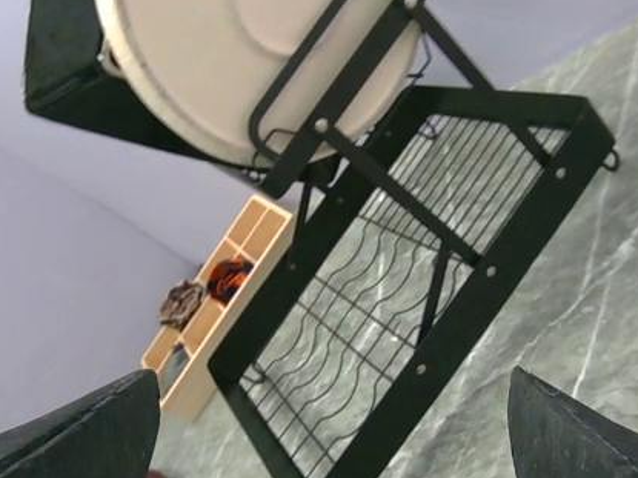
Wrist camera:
Is the cream plate seen at (240, 20) beyond where the jaws end up after a 150 mm advance along their pointing direction?
[A] Yes [B] No
Answer: A
The cream plate seen at (240, 20), left of the hand or right of it?
[A] right [B] left
Answer: B
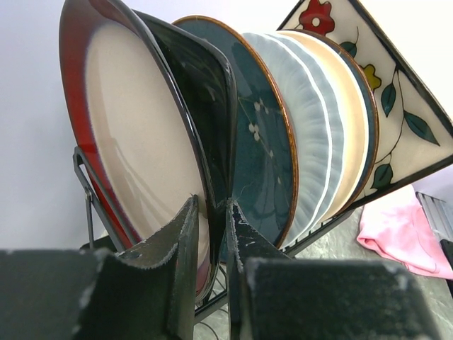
Is the teal plate seen at (258, 134) beyond where the jaws end up after a 30 mm advance along their pointing direction?
[A] No [B] Yes
Answer: B
The teal plate seen at (258, 134), left of the hand or right of it?
[A] left [B] right
Answer: B
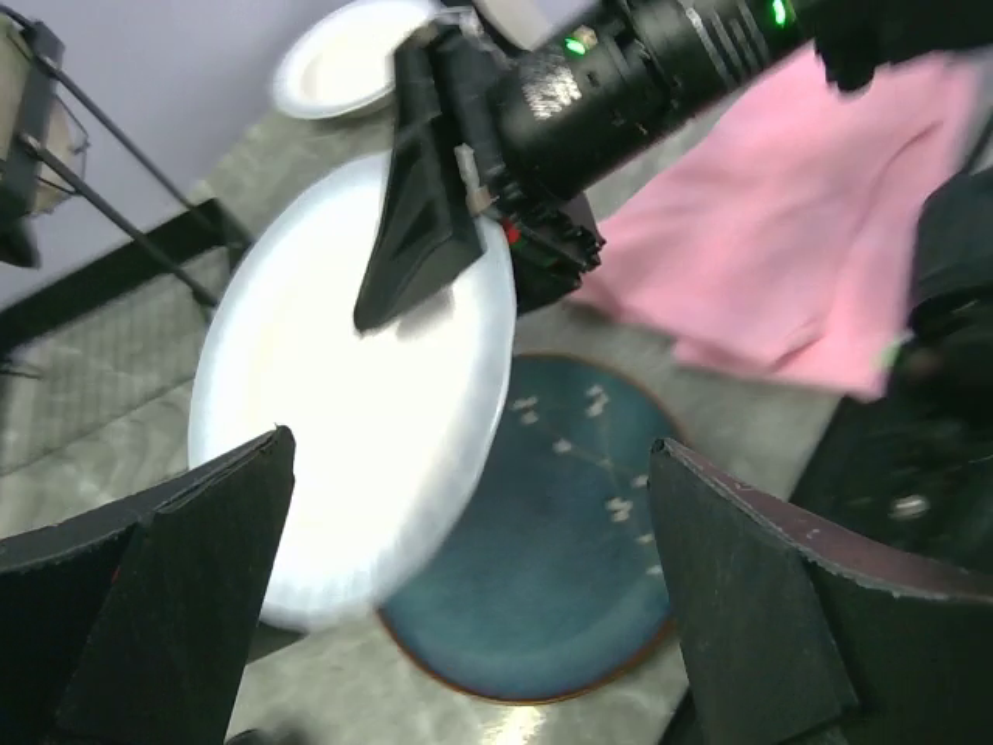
Is the teal plate seen at (543, 582) beyond where the jaws end up after a 20 mm advance along their pointing direction?
[A] Yes [B] No
Answer: A
The teal plate seen at (543, 582), left of the hand or right of it?
[A] right [B] left
Answer: A
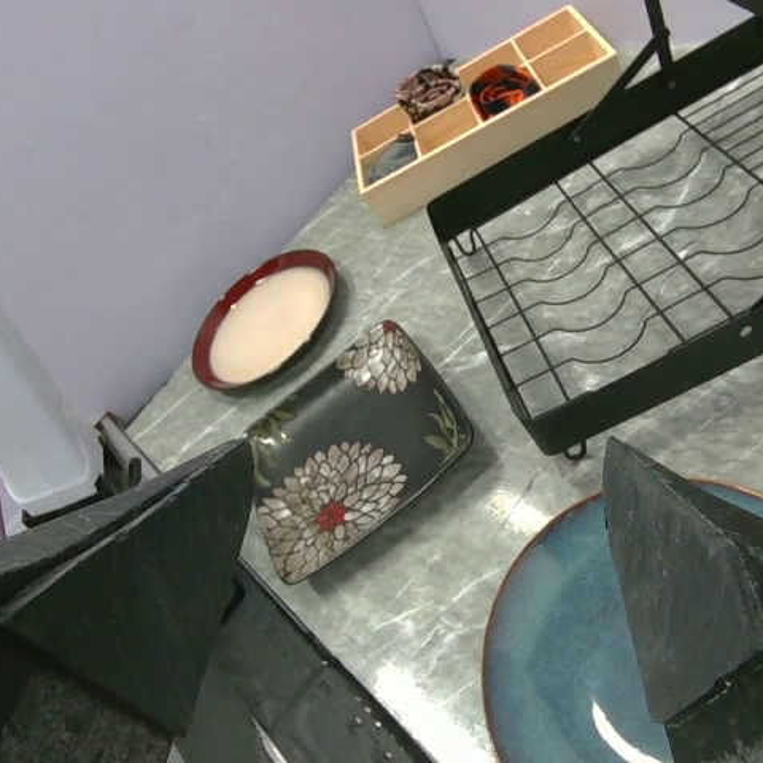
Is the teal plate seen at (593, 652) beyond where the jaws end up after a 12 mm advance along their pointing direction?
[A] No [B] Yes
Answer: B
The teal plate, left of the hand or right of it?
[A] left [B] right
Answer: B
